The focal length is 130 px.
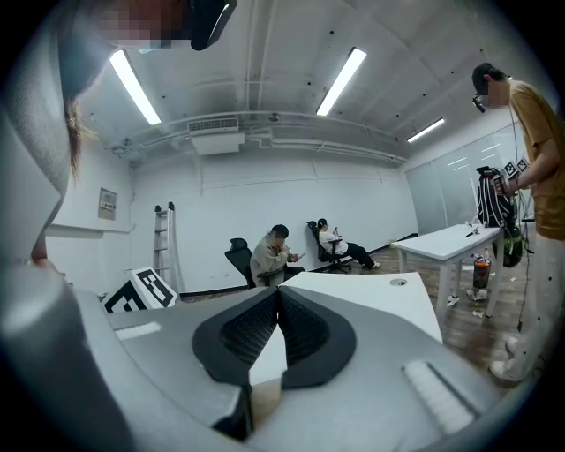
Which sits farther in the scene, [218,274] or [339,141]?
[339,141]

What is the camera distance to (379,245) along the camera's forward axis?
3000mm

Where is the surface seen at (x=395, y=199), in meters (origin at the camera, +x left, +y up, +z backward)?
(-3.559, 0.696, -3.359)

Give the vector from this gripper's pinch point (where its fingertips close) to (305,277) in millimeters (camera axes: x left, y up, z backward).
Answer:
(-141, -243, -564)

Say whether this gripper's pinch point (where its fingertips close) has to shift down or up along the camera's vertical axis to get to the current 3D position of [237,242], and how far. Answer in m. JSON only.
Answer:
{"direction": "down", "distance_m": 0.199}

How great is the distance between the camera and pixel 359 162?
3226 millimetres

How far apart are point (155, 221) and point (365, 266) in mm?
3978

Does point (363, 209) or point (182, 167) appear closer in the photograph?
point (182, 167)

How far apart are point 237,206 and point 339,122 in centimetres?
305.4

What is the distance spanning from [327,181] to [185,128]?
10.314 ft

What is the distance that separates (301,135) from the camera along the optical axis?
2646 millimetres

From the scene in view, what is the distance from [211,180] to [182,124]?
1221 mm

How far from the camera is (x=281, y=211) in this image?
261.0cm

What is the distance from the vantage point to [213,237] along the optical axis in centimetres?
229.7

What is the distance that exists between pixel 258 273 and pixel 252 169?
2087 millimetres

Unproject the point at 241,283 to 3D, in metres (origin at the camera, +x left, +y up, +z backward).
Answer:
(0.706, -1.152, -2.303)

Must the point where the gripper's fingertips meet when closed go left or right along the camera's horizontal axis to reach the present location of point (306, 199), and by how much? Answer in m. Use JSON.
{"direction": "right", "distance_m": 0.575}

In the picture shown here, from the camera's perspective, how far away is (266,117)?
222.5 cm

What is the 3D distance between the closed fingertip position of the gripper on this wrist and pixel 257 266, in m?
1.312

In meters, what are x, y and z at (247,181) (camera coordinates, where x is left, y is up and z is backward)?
(0.632, 0.796, -2.553)

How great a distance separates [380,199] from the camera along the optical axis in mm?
3199

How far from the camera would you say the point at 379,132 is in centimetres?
289.2

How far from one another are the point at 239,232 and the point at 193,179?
1.416 metres

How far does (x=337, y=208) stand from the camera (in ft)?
9.420
